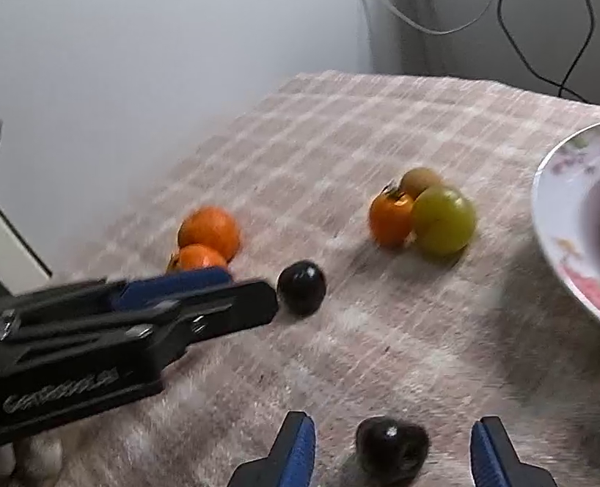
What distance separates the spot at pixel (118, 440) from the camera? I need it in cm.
20.7 centimeters

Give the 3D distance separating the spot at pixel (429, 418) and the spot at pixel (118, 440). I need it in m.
0.159 meters

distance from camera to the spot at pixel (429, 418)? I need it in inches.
6.1 inches

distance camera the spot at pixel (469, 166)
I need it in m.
0.268 meters

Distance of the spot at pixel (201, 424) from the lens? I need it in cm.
19.5 centimeters

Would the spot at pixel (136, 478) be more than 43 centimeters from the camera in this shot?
no

